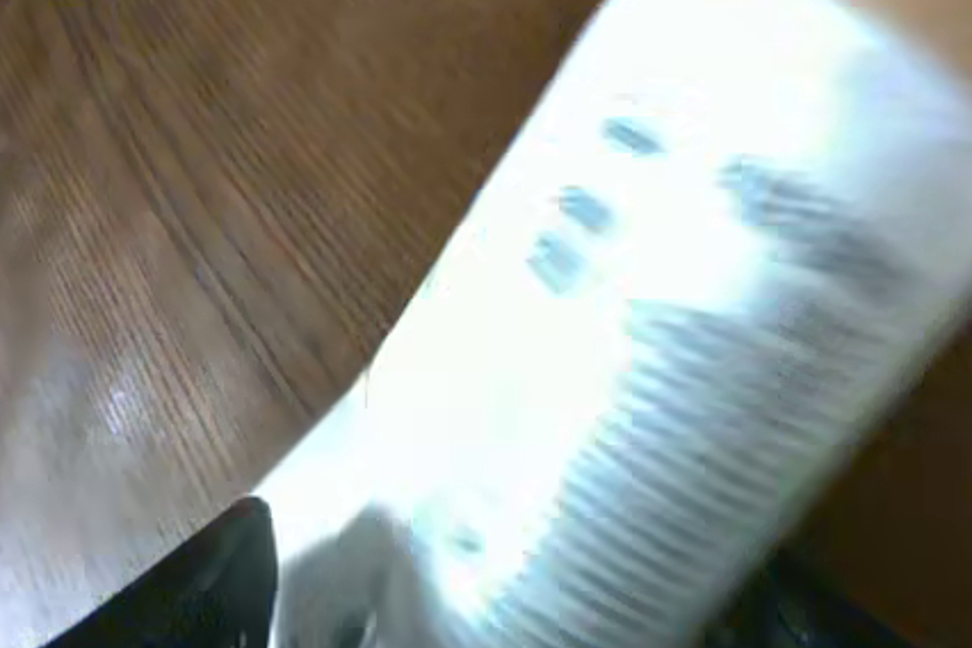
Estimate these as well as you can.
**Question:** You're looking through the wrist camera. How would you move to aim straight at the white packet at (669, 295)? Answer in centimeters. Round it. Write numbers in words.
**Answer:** Two centimetres to the right and four centimetres up.

